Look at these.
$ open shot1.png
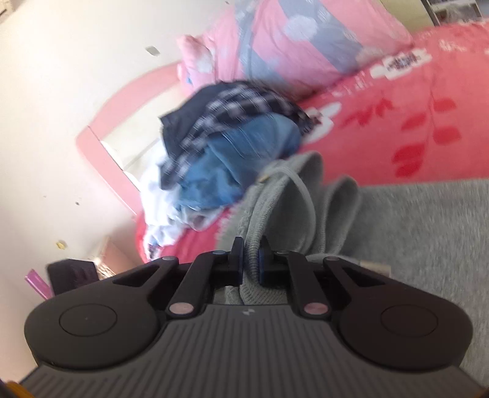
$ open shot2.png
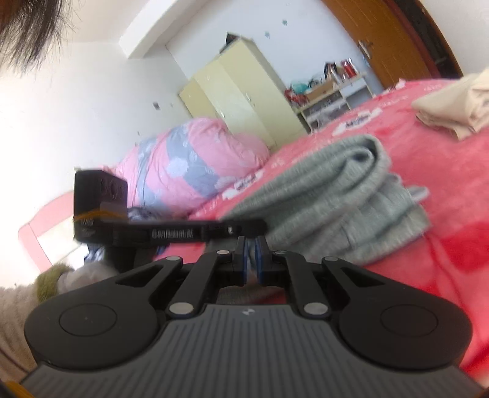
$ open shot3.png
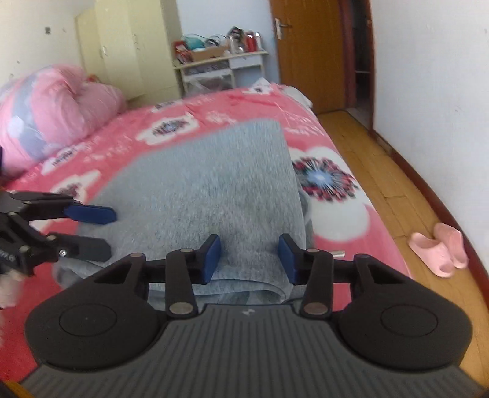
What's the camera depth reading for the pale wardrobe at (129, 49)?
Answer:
1764 mm.
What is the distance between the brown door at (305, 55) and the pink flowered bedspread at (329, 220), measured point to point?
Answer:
2191 mm.
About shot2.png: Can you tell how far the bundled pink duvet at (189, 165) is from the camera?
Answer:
1135 mm.
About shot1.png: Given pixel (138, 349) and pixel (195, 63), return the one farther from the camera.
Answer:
Pixel (195, 63).
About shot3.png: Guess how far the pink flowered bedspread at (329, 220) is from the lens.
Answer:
267 mm.
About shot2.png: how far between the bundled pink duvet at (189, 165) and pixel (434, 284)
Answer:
1128 mm.
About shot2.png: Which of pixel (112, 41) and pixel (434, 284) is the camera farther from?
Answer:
Pixel (112, 41).
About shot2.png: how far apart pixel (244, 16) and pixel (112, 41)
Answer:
1755 mm.
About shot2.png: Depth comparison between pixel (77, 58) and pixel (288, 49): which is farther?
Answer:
Pixel (288, 49).
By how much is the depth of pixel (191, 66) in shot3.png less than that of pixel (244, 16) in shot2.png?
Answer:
439 mm.
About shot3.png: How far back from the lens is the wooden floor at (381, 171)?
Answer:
1295 mm.
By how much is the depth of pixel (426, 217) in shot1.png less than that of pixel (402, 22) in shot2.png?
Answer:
1519 mm.
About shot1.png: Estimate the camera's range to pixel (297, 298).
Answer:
65 mm.
